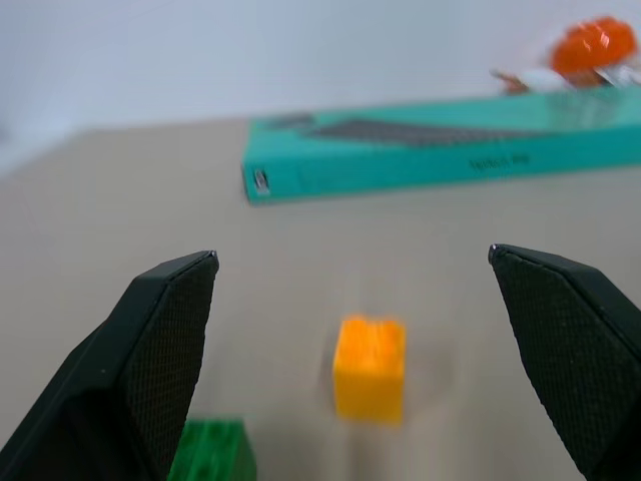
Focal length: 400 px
- How much is the width of the yellow-orange cube at (370, 367), in inches?
- I'd say 1.2 inches.
- Which is the far one, the green cube at (211, 463) or the yellow-orange cube at (370, 367)?
- The yellow-orange cube is further.
- how long the yellow-orange cube at (370, 367) in real life
Report lengths in inches.
- Looks like 1.9 inches.
